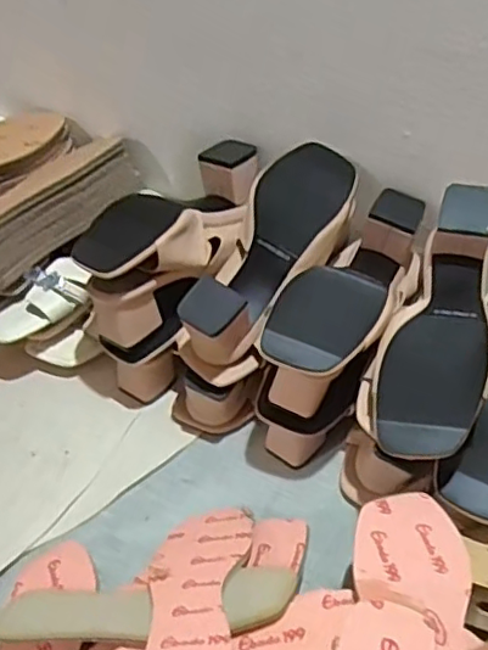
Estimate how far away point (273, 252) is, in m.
0.60
